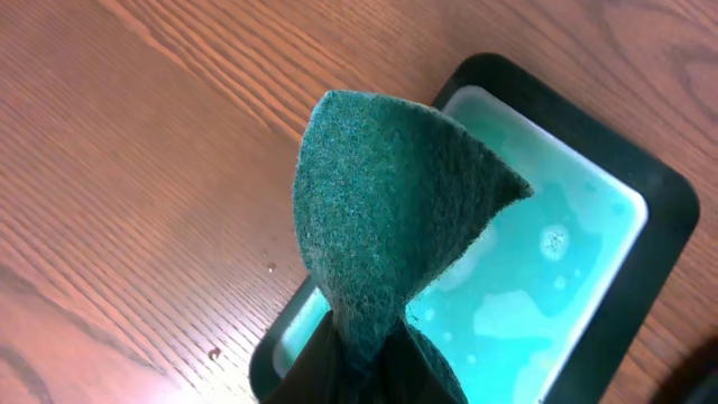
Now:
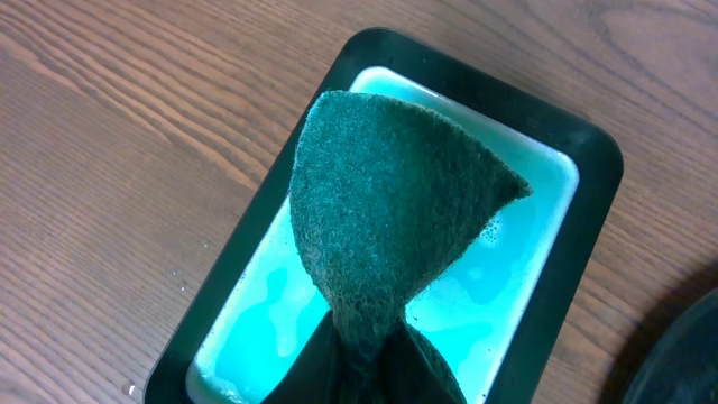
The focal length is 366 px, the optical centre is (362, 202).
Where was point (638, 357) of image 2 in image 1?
[680, 385]
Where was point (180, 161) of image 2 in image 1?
[278, 149]
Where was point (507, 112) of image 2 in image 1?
[593, 147]
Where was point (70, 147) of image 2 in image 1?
[174, 122]
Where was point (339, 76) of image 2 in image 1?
[445, 94]
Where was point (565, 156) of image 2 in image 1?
[637, 193]
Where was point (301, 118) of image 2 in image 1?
hidden
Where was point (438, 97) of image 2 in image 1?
[522, 119]
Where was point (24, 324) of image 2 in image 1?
[122, 284]
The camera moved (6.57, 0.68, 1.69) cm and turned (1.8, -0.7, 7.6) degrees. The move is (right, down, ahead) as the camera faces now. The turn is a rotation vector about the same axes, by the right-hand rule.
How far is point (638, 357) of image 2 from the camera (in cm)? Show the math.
In image 1: (680, 385)
Lens distortion: small
With the camera's turn undone = (680, 385) rotated by (-1.8, 0.7, -7.6) degrees = (716, 356)
Shift in x = 716 - 638 = 78 px
Pixels from centre = 716 - 362 = 354 px
Depth = (focal length * move right - pixels from centre * move ahead) / shift = (366 * 6.57 - 354 * 1.69) / 78 = (2404.62 - 598.26) / 78 = 1806.36 / 78 = 23.2 cm
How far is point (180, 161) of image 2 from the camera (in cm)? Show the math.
In image 1: (278, 149)
Lens distortion: small
With the camera's turn undone = (278, 149) rotated by (-1.8, 0.7, -7.6) degrees = (278, 172)
Shift in x = 278 - 180 = 98 px
Pixels from centre = 278 - 362 = -84 px
Depth = (focal length * move right - pixels from centre * move ahead) / shift = (366 * 6.57 - (-84) * 1.69) / 98 = (2404.62 - (-141.96)) / 98 = 2546.58 / 98 = 26.0 cm
